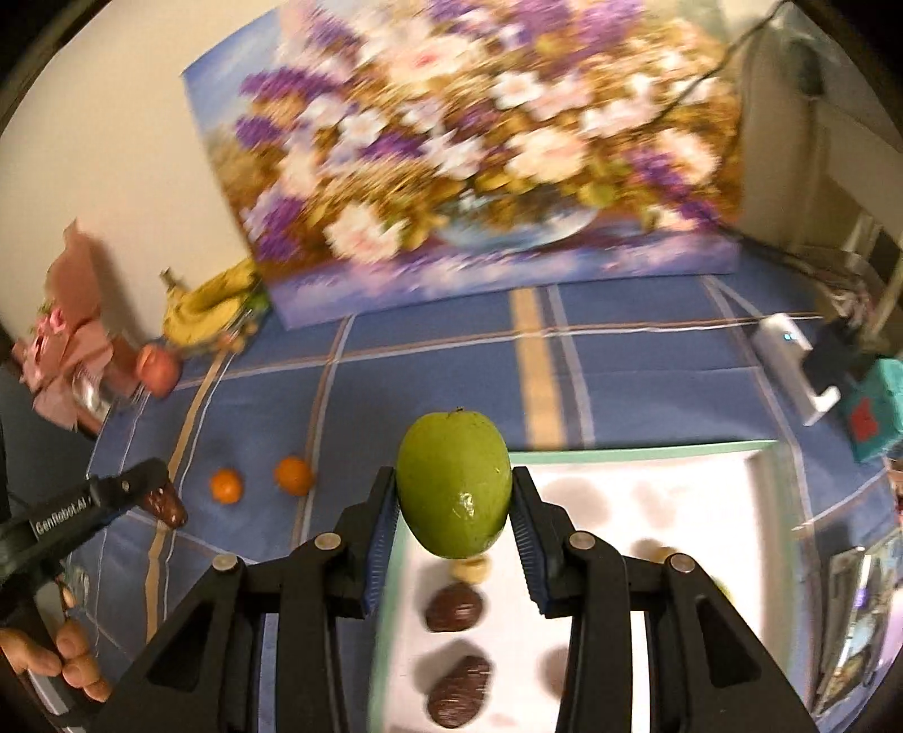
For the green fruit located at (x=455, y=485) to get to the white tray located at (x=677, y=496), it must be dragged across the image to the right.
If the robot picked up the flower painting, it would carry it to the white tray located at (x=677, y=496) by moving it to the right in the frame.
Pushing the green fruit located at (x=455, y=485) to the pale nut moves it, in depth from the camera, farther
In this shot, the vertical image direction of the green fruit located at (x=455, y=485) with respect to the flower painting is down.
the green fruit located at (x=455, y=485) is the destination; in depth from the camera, the flower painting goes closer
